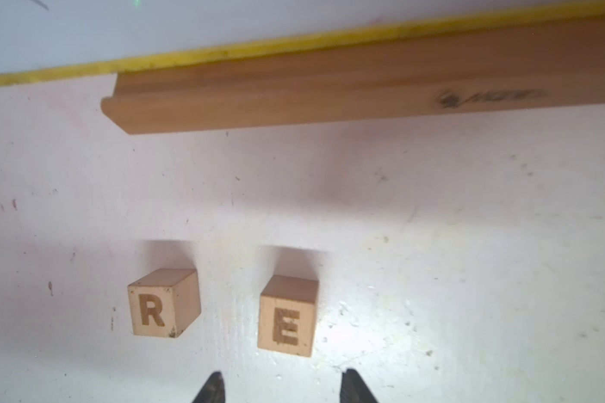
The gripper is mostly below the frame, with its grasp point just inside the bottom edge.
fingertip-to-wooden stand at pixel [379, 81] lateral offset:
3.1 cm to the right
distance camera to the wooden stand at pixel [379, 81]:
10.1 cm
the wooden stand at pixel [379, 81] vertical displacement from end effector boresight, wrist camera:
8.4 cm up
